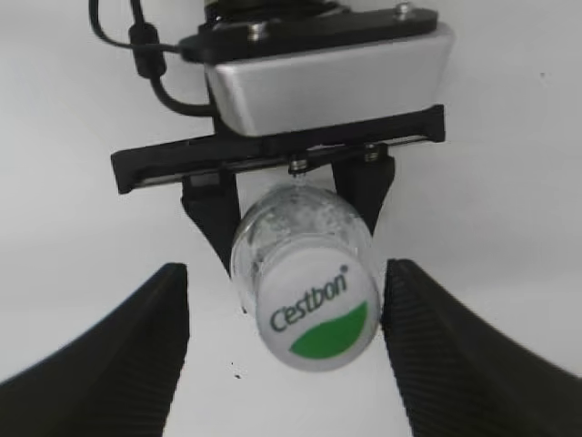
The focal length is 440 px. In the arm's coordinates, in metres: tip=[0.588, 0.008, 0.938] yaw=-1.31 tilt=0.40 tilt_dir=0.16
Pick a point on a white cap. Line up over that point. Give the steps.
White cap: at (318, 314)
Where the gripper would land: (289, 295)
Error right in the image ≈ 0.007 m
Error up in the image ≈ -0.001 m
Image right, in the arm's axes = (cos(yaw), sin(yaw)) = (cos(-1.31), sin(-1.31)) = (0.258, -0.966)
Image up, in the arm's axes = (-sin(yaw), cos(yaw)) = (0.966, 0.258)
Move = error right * image right + error up * image up = 0.007 * (0.258, -0.966) + (-0.001) * (0.966, 0.258) = (0.001, -0.007) m
New position = tip + move = (0.588, 0.008) + (0.001, -0.007) = (0.589, 0.001) m
Length of the move = sqrt(0.001^2 + (-0.007)^2) = 0.007 m
Already lined up (within 0.02 m)? 0.007 < 0.02, so yes
